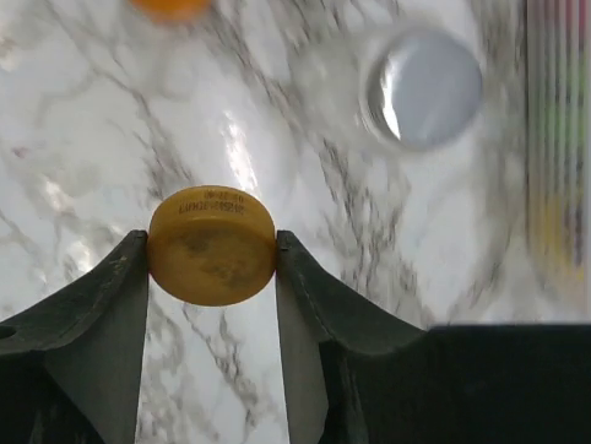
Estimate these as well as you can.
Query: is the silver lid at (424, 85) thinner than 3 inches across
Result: yes
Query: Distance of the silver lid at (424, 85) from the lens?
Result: 8.6 inches
